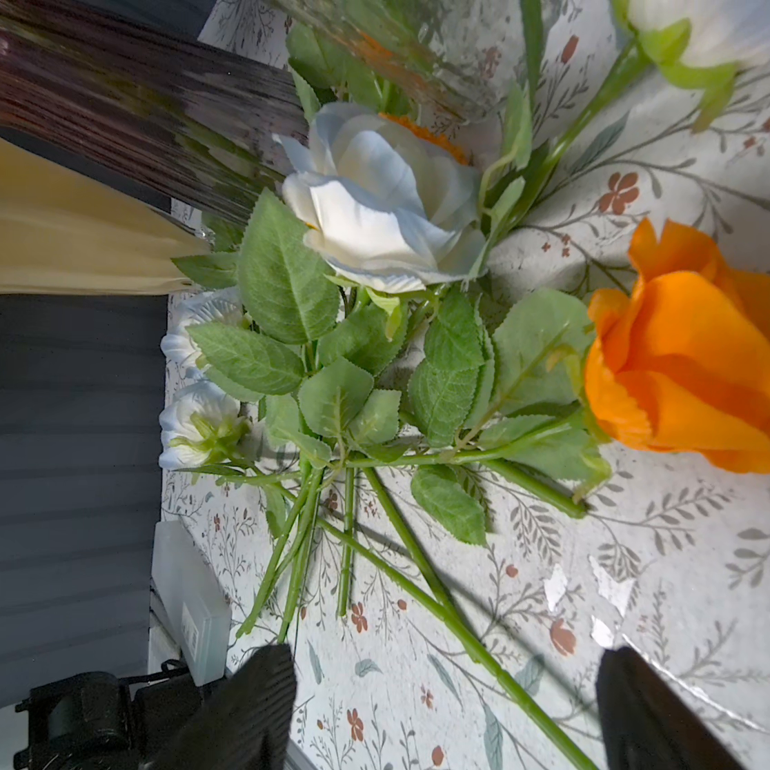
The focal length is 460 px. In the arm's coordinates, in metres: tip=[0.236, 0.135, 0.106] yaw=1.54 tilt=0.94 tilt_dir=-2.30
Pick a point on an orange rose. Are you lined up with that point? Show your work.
Orange rose: at (709, 373)
Where the gripper would land if lowered straight down: (658, 579)
Gap right in the picture ≈ 0.034 m
Gap up in the picture ≈ 0.058 m
Picture right, in the arm's axes = (cos(yaw), sin(yaw)) = (cos(1.54), sin(1.54)) = (0.031, 1.000)
Picture up, in the arm's axes = (-sin(yaw), cos(yaw)) = (-1.000, 0.031)
Move = gap right × picture right + gap up × picture up = 0.034 × (0.031, 1.000) + 0.058 × (-1.000, 0.031) = (-0.057, 0.036) m
New position = tip + move = (0.236, 0.135) + (-0.057, 0.036) = (0.179, 0.171) m
Distance to move = √((-0.057)² + 0.036²) = 0.067 m
Lined up (within 0.02 m)? 0.067 ≥ 0.02, so no
